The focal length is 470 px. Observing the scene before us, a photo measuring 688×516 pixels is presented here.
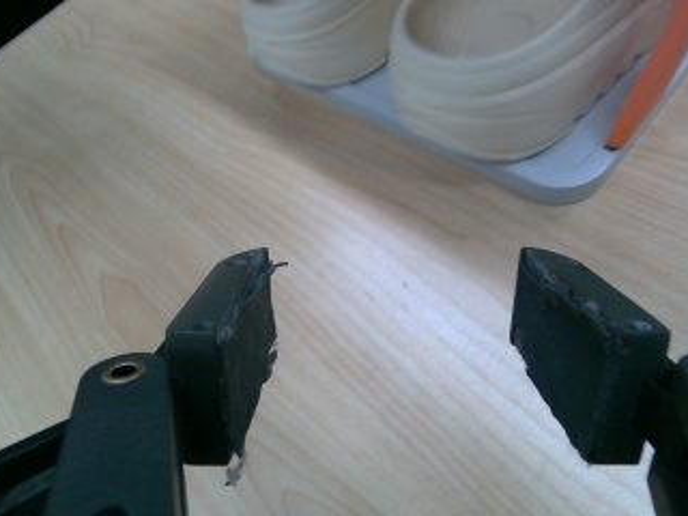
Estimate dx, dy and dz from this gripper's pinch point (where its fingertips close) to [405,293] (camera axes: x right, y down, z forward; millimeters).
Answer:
(15, 9, 93)

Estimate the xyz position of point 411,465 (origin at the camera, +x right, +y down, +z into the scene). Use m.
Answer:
(0.025, 0.076, 0.170)

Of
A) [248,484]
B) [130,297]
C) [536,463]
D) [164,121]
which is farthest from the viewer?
[164,121]

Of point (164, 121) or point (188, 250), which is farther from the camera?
point (164, 121)

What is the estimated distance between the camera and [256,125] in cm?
28.7

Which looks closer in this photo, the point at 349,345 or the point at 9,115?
the point at 349,345

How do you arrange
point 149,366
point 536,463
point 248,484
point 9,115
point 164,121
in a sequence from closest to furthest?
1. point 149,366
2. point 536,463
3. point 248,484
4. point 164,121
5. point 9,115

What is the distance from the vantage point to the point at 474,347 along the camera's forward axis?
7.28 inches

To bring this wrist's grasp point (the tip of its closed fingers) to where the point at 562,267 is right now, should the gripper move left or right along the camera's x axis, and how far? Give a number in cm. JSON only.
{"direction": "right", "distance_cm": 3.0}

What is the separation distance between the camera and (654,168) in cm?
20.1

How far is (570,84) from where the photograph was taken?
0.598 feet

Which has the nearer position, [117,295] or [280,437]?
[280,437]

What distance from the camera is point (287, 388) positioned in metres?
0.199

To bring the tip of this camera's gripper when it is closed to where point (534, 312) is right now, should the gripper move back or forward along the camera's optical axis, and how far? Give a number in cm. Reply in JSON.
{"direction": "back", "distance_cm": 2.3}

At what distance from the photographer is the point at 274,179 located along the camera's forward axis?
261 mm

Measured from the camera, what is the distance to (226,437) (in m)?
0.073

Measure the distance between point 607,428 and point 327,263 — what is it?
0.162 m

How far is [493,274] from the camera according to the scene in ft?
0.649

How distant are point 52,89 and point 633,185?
41.3 centimetres

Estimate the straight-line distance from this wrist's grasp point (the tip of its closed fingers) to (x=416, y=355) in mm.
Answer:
86

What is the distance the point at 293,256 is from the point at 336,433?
0.087 meters

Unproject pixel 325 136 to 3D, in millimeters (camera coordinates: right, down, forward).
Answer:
(-10, -69, 266)

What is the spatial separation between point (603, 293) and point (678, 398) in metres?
0.020

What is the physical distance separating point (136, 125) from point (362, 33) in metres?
0.171

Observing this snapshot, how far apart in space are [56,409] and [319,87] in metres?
0.215

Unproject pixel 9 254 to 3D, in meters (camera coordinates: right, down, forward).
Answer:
(-0.206, -0.002, 0.291)

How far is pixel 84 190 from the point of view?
302mm
